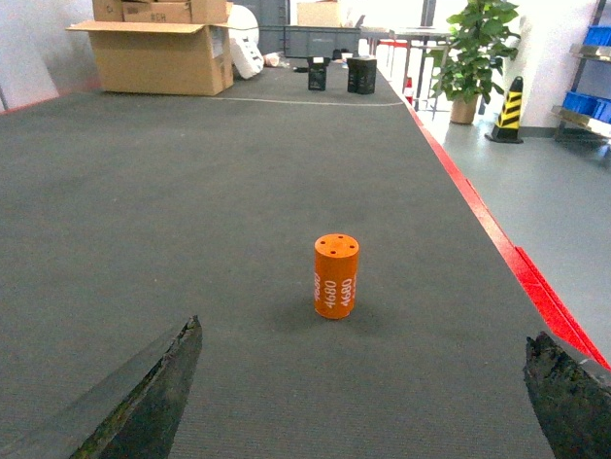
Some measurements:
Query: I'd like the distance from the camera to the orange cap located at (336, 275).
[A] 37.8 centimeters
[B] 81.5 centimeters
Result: [A] 37.8 centimeters
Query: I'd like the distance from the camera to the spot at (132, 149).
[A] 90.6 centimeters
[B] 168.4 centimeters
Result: [A] 90.6 centimeters
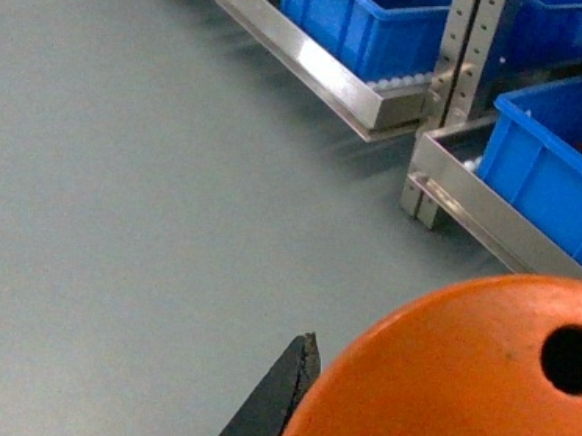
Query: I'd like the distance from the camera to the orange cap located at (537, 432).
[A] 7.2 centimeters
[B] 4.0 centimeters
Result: [A] 7.2 centimeters
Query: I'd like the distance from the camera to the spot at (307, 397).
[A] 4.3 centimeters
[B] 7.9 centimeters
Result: [B] 7.9 centimeters
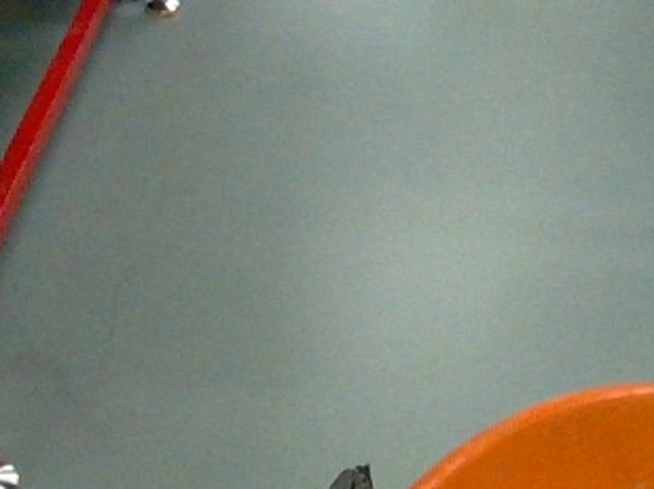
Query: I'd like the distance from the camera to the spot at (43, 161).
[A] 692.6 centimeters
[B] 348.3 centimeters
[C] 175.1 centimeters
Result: [C] 175.1 centimeters
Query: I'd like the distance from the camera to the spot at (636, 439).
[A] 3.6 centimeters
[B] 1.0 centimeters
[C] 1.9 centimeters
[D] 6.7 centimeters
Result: [D] 6.7 centimeters
